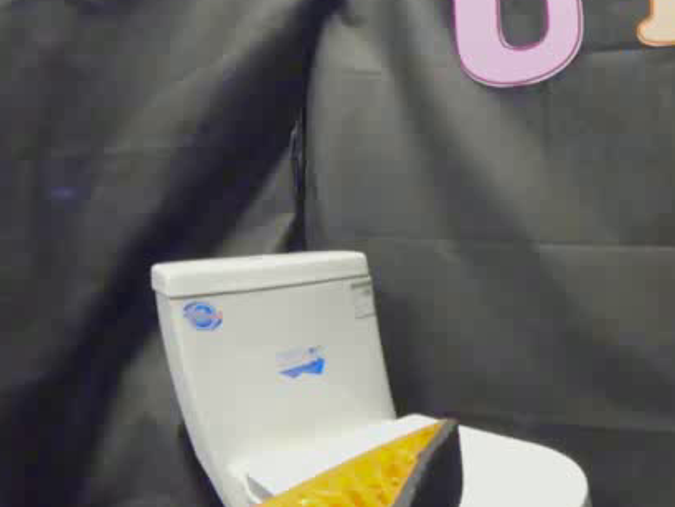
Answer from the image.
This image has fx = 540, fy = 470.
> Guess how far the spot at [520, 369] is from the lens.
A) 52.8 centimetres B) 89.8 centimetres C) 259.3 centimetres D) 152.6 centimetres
B
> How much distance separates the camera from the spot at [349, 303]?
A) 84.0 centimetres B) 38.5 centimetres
A
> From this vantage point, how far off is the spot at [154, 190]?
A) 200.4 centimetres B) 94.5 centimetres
B
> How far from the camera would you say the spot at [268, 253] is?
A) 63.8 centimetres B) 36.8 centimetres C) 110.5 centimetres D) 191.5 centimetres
C
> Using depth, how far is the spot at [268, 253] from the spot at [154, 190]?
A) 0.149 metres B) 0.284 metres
B
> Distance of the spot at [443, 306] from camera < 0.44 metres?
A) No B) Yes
A
